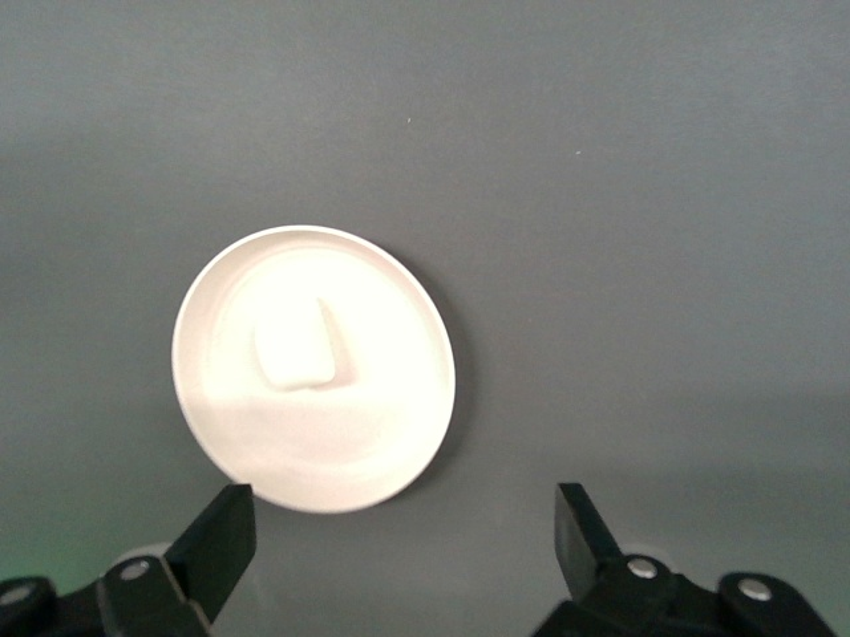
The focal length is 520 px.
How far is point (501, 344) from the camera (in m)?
0.34
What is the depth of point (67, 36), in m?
0.35
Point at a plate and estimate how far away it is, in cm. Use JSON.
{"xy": [314, 364], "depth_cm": 32.0}
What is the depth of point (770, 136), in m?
0.30
